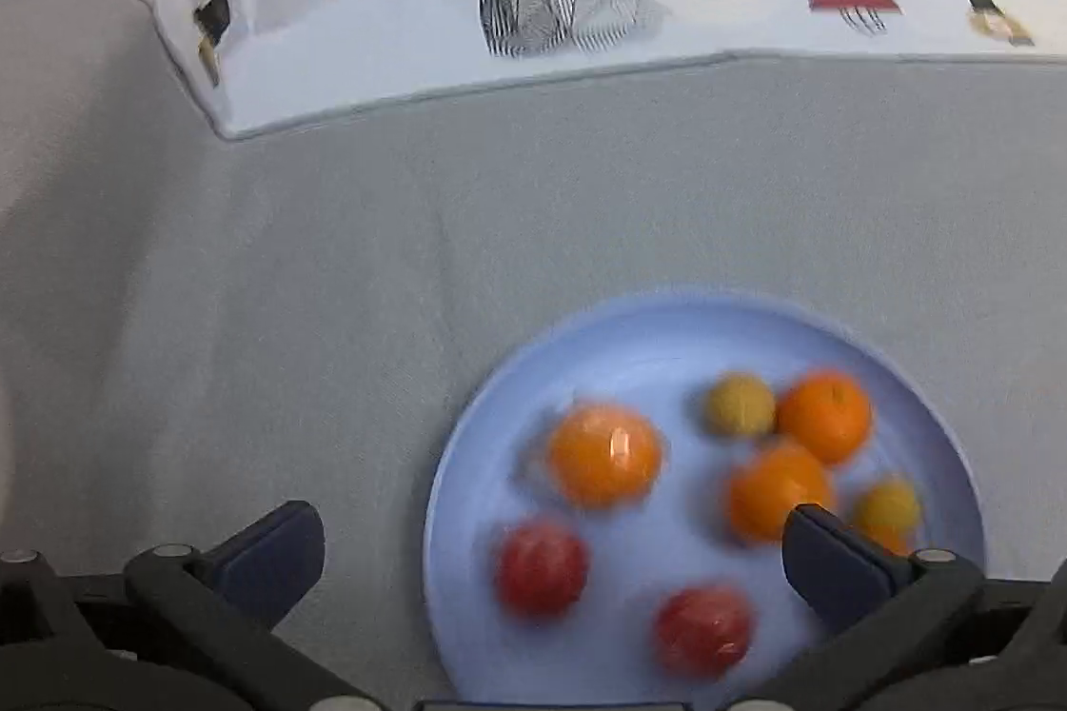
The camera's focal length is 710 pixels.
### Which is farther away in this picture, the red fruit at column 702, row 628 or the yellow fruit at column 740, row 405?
The yellow fruit

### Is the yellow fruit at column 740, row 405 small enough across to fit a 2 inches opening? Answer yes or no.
Yes

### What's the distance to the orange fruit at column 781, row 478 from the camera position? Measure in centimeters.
Roughly 23.1 centimeters

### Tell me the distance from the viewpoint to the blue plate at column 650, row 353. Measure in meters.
Roughly 0.279 meters

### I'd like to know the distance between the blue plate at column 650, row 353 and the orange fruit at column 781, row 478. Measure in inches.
Roughly 3.0 inches

